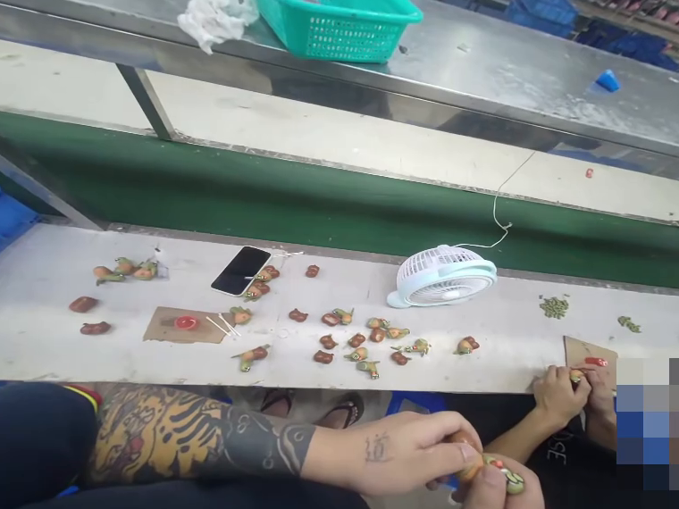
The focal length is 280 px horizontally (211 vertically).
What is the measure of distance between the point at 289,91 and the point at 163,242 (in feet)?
1.79

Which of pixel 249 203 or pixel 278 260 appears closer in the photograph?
pixel 278 260

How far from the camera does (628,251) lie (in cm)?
104.8

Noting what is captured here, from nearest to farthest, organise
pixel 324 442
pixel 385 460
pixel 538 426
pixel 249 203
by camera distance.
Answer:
pixel 385 460, pixel 324 442, pixel 538 426, pixel 249 203

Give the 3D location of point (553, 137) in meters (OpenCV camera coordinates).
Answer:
(0.296, -0.212, 0.381)

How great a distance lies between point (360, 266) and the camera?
0.73 meters

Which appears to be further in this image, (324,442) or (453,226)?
(453,226)

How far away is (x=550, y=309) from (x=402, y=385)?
21.07 inches

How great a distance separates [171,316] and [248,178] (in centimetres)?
54.2

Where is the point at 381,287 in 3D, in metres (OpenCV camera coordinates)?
(0.110, 0.117, 0.709)

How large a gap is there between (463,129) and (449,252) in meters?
0.29

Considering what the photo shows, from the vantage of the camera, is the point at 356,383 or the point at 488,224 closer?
the point at 356,383

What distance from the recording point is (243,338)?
0.60m

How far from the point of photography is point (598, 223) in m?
1.06

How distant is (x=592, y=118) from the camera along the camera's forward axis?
14.32 inches

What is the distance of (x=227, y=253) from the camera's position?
704 millimetres

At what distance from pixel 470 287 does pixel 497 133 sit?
1.202 feet

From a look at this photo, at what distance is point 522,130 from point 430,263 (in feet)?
1.02

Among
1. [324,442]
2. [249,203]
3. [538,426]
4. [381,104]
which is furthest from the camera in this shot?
[249,203]

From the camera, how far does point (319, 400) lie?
116.0 cm

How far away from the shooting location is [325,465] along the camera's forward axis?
206mm

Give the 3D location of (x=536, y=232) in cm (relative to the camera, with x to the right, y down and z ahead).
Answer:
(71.5, -10.1, 96.5)

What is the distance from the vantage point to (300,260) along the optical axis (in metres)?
0.72
